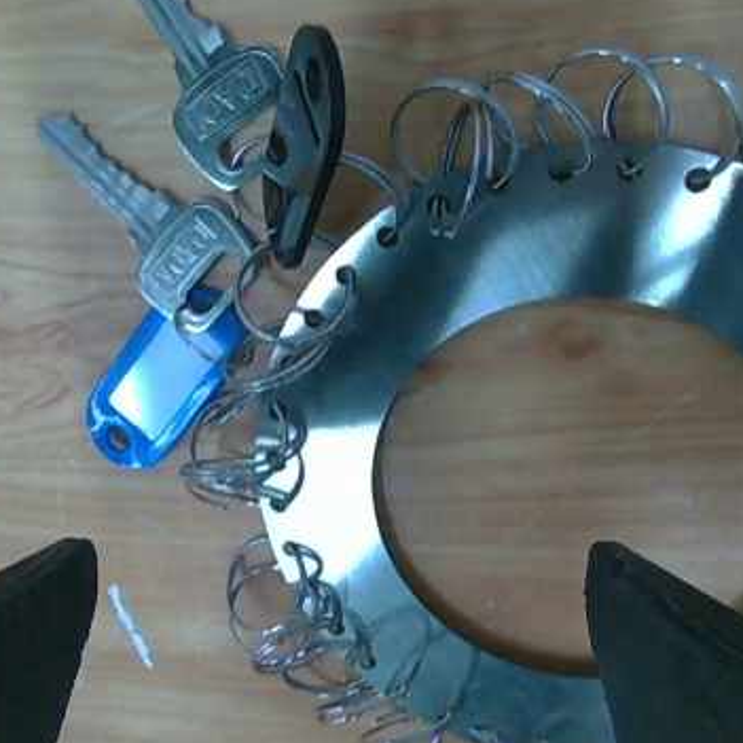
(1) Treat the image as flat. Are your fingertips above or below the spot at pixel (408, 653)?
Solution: Above.
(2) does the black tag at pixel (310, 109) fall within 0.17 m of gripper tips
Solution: Yes.
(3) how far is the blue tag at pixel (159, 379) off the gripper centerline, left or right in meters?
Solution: Left 0.040 m.
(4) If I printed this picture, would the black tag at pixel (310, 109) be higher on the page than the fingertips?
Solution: Yes.
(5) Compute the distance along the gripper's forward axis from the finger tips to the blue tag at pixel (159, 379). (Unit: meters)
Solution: 0.047 m.
